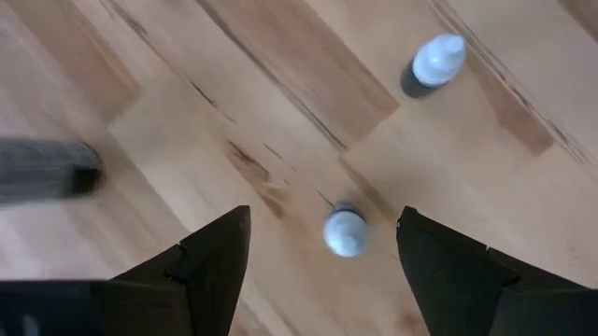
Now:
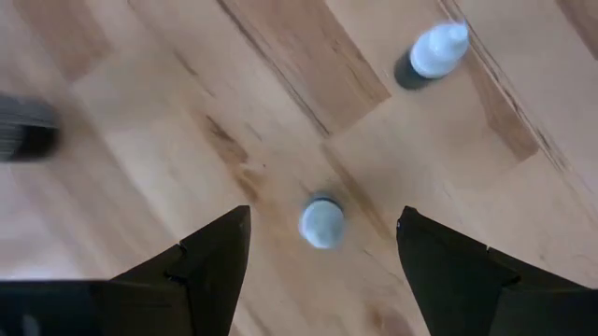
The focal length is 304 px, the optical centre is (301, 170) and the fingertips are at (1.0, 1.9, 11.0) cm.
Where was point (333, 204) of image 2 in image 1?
[354, 214]
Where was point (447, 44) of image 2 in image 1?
[444, 55]
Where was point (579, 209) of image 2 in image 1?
out of view
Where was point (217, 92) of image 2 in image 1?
[236, 118]
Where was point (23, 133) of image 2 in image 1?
[71, 174]
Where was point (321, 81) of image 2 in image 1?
[332, 98]
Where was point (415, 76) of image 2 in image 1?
[419, 86]
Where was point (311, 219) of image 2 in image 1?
[335, 229]
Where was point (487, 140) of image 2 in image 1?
[499, 139]
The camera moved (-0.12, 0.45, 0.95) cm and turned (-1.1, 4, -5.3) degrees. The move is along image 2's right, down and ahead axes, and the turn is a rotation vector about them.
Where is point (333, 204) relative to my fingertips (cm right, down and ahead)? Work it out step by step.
Same point in image 1: (354, 214)
Lens distortion: small
Corrected for the turn = (354, 214) rotated by (1.1, -4, 5.3) degrees = (328, 211)
Parallax in y = 211 - 204 = 7 px, too small to triangulate
Estimated depth ~ 13.1 cm
Right of the camera = (x - centre x) * depth / focal length = (333 - 301) * 13.1 / 304 = 1.4 cm
Down from the camera = (y - centre y) * depth / focal length = (204 - 170) * 13.1 / 304 = 1.5 cm
From the fingertips = (right, down, depth) - fingertips = (1.4, 1.5, 13.1) - (1.0, 1.9, 11.0) = (0.4, -0.4, 2.1) cm
Between the fingers? no
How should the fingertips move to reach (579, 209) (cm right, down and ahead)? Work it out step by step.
Same point in image 1: out of view, so can't triangulate
Estimated depth ~ 14.9 cm
Right of the camera ~ 13.9 cm
Down from the camera ~ 1.9 cm
From the fingertips = (right, down, depth) - fingertips = (13.9, 1.9, 14.9) - (1.0, 1.9, 11.0) = (12.9, 0.0, 3.9) cm
Between the fingers? no
